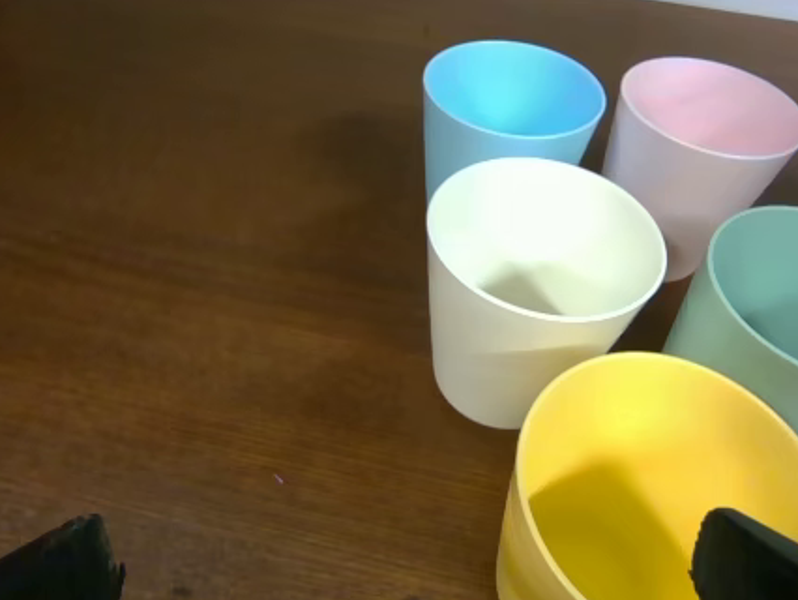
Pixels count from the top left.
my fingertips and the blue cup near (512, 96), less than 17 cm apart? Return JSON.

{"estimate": false}

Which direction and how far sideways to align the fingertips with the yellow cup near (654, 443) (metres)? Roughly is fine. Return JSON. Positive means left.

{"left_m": -0.07}

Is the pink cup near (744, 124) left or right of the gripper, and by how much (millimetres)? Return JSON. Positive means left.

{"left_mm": -151}

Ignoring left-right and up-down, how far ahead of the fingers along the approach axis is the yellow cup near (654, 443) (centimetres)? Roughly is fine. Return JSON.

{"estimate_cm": 8}

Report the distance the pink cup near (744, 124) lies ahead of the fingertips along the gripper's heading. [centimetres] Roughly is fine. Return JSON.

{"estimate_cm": 22}

